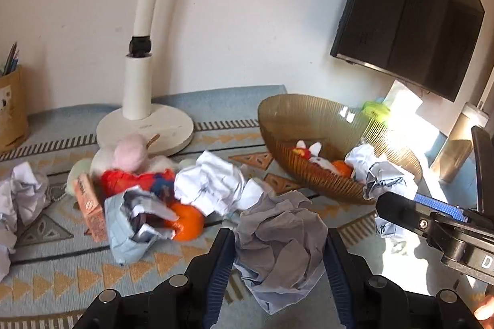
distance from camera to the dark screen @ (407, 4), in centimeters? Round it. 45 centimeters
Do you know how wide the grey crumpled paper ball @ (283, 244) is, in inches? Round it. 2 inches
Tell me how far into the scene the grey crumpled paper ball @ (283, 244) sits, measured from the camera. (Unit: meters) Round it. 0.11 meters
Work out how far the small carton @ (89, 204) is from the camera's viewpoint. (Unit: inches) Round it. 6 inches
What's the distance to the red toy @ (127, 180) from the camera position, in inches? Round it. 8 inches
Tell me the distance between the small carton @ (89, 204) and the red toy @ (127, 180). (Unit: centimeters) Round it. 5 centimeters
